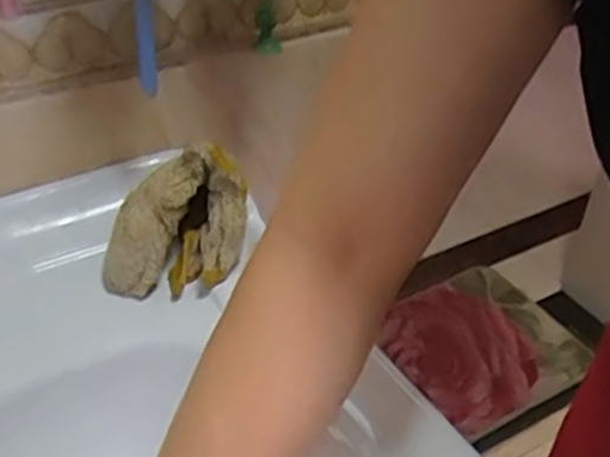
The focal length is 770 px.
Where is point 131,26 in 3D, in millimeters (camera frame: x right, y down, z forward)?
(-129, -149, 587)

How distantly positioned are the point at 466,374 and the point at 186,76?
1.063m

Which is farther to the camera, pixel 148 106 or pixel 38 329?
pixel 148 106

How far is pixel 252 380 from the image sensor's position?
35.6 centimetres

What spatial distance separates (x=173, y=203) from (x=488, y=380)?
107.5 cm

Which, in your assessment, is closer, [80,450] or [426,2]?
[426,2]

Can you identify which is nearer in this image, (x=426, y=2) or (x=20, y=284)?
(x=426, y=2)

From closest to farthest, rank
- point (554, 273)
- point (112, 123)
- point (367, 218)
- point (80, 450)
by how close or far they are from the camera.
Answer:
point (367, 218), point (80, 450), point (112, 123), point (554, 273)

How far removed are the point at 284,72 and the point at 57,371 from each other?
324 millimetres

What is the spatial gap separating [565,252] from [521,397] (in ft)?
1.392

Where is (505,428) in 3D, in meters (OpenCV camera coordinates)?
(0.371, 0.371, 1.393)

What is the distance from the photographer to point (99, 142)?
620mm

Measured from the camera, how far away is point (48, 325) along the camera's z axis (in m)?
0.531

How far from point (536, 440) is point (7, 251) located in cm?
109.4

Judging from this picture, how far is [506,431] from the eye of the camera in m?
1.390

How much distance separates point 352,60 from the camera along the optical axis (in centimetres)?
32.3

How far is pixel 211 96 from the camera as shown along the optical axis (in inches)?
25.85

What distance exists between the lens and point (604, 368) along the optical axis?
619 mm

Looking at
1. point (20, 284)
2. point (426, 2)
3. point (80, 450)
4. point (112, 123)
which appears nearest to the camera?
point (426, 2)

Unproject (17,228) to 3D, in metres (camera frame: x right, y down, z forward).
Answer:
(-0.215, 0.000, 0.580)

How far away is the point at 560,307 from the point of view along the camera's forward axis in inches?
66.49

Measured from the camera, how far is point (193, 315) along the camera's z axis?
56.0 cm

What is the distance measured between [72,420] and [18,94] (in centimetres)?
23.9
